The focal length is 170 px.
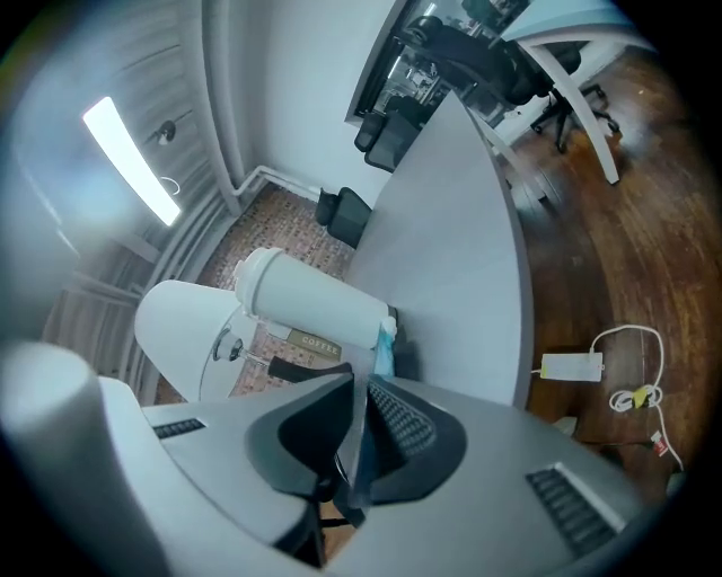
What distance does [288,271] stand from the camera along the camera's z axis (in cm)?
18.0

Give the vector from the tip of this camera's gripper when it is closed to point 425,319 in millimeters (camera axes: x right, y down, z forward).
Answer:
(73, -19, 58)

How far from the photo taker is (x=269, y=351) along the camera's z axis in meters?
1.76

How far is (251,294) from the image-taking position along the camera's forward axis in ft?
0.53

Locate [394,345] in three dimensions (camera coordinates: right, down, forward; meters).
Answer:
(0.041, 0.074, 0.202)

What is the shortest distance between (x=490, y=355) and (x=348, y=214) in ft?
4.38

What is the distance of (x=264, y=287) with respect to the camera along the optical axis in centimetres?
16.6

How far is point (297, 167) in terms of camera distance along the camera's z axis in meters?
1.88

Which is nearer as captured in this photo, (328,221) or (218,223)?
(328,221)

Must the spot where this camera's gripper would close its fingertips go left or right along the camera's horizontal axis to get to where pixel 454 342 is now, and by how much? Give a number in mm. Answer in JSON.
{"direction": "right", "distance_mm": 79}

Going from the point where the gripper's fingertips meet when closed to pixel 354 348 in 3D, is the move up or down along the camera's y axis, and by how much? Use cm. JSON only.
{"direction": "down", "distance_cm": 7.6}

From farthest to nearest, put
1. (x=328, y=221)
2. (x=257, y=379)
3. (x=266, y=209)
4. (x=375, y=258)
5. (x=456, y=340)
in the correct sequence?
(x=266, y=209) → (x=257, y=379) → (x=328, y=221) → (x=375, y=258) → (x=456, y=340)

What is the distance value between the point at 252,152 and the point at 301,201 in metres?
1.02

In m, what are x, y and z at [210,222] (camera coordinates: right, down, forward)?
(-1.854, -0.780, 1.622)

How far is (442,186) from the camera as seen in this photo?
23.7cm

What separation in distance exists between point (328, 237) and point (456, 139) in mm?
2281

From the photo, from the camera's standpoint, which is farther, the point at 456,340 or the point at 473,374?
the point at 456,340

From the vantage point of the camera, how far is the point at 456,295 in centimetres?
13.6

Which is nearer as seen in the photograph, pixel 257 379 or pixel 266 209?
pixel 257 379

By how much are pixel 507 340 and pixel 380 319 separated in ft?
0.47

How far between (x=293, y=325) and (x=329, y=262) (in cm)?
216.5

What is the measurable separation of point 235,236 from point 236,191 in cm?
59.6

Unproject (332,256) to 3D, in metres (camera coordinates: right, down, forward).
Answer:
(-0.397, -0.409, 2.329)

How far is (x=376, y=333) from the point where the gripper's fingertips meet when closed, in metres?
0.10

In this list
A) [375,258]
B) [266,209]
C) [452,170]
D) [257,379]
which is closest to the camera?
[452,170]

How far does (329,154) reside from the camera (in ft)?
5.40

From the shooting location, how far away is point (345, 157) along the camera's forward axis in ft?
5.36
